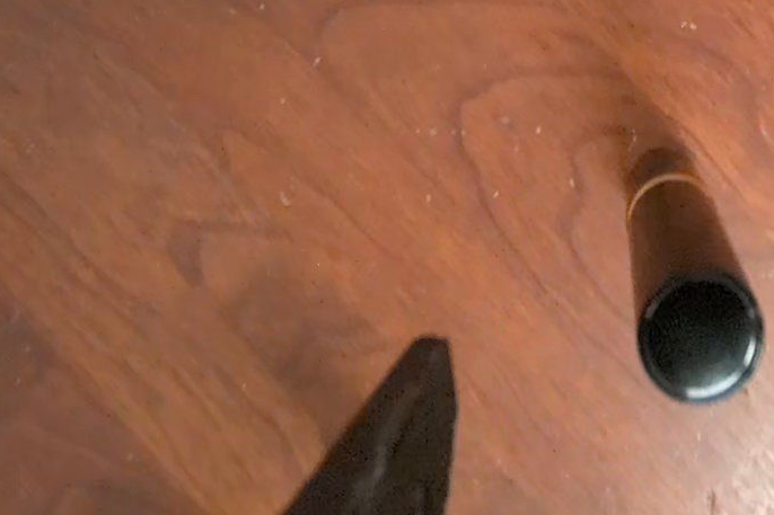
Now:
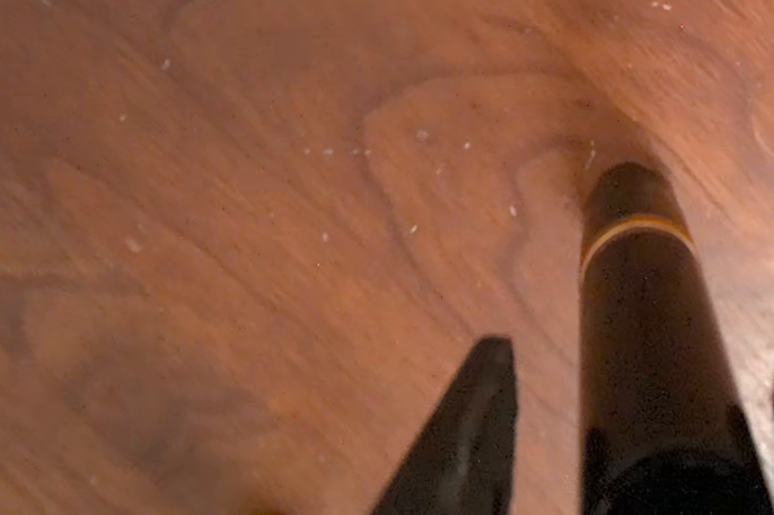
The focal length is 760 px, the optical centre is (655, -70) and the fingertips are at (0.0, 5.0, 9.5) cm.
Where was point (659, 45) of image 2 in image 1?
[686, 56]
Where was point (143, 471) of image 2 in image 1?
[281, 380]
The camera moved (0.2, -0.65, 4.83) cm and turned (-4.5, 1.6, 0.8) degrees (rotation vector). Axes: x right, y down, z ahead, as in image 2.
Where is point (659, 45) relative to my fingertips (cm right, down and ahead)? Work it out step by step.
In image 1: (686, 56)
Lens distortion: small
Without the rotation = (686, 56) rotated by (4.5, -1.6, -0.8) degrees = (666, -5)
Parallax in y = -5 - 45 = -50 px
Pixels from centre = -5 - (-70) = 65 px
Depth = (focal length · move down - pixels from centre · move ahead) / parallax = (760 · (-0.65) - 65 · 4.83) / (-50) = (-494 - 313.95) / (-50) = -807.95 / (-50) = 16.2 cm
Right of the camera ≈ 0.1 cm
Down from the camera ≈ 2.3 cm
From the fingertips = (right, down, depth) - fingertips = (0.1, 2.3, 16.2) - (0.0, 5.0, 9.5) = (0.1, -2.7, 6.7) cm
Between the fingers? no
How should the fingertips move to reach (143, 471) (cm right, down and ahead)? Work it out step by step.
In image 1: (281, 380)
Lens distortion: small
Without the rotation = (281, 380) rotated by (4.5, -1.6, -0.8) degrees = (277, 313)
Parallax in y = 313 - 471 = -158 px
Pixels from centre = 313 - (-70) = 383 px
Depth = (focal length · move down - pixels from centre · move ahead) / parallax = (760 · (-0.65) - 383 · 4.83) / (-158) = (-494 - 1849.89) / (-158) = -2343.89 / (-158) = 14.8 cm
Right of the camera ≈ -10.0 cm
Down from the camera ≈ 9.9 cm
From the fingertips = (right, down, depth) - fingertips = (-10.0, 9.9, 14.8) - (0.0, 5.0, 9.5) = (-10.0, 4.9, 5.3) cm
Between the fingers? no
